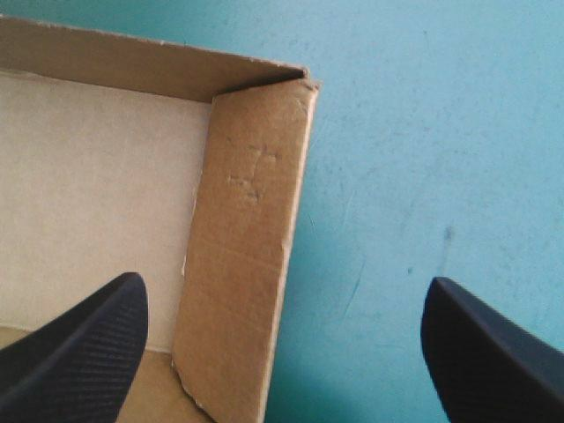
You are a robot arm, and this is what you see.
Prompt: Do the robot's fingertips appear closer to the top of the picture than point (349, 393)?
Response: yes

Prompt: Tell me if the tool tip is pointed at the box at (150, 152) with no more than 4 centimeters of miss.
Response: no

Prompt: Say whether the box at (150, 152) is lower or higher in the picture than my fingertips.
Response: higher

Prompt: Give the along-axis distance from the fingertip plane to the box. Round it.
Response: 19 centimeters

